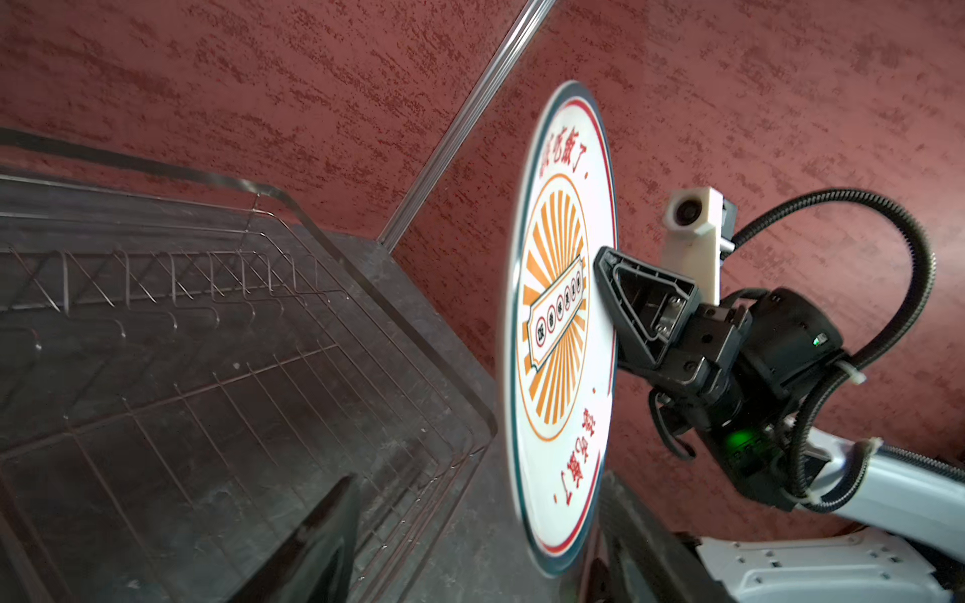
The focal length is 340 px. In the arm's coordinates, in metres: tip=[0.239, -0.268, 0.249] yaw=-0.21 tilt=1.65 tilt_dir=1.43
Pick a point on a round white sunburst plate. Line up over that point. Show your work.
Round white sunburst plate: at (558, 346)
Where the gripper would land: (475, 495)
Gap right in the image ≈ 0.022 m
Gap up in the image ≈ 0.062 m
Image right, in the arm's axes = (cos(yaw), sin(yaw)) = (cos(-0.21), sin(-0.21)) = (0.978, -0.208)
Image up, in the arm's axes = (-sin(yaw), cos(yaw)) = (0.208, 0.978)
Move = gap right × image right + gap up × image up = 0.022 × (0.978, -0.208) + 0.062 × (0.208, 0.978) = (0.034, 0.056) m
Target = tip + move = (0.239, -0.268) + (0.034, 0.056) = (0.273, -0.212) m
Length of the move = √(0.034² + 0.056²) = 0.066 m
Lined up to begin with (within 0.02 m)? 0.066 ≥ 0.02, so no
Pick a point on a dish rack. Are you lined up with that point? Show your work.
Dish rack: at (212, 378)
Where the gripper would land: (475, 495)
Gap right in the image ≈ -0.135 m
Gap up in the image ≈ 0.213 m
Image right, in the arm's axes = (cos(yaw), sin(yaw)) = (cos(-0.21), sin(-0.21)) = (0.978, -0.208)
Image up, in the arm's axes = (-sin(yaw), cos(yaw)) = (0.208, 0.978)
Move = gap right × image right + gap up × image up = -0.135 × (0.978, -0.208) + 0.213 × (0.208, 0.978) = (-0.088, 0.236) m
Target = tip + move = (0.239, -0.268) + (-0.088, 0.236) = (0.151, -0.032) m
Length of the move = √((-0.088)² + 0.236²) = 0.252 m
Lined up (within 0.02 m)? 0.252 ≥ 0.02, so no
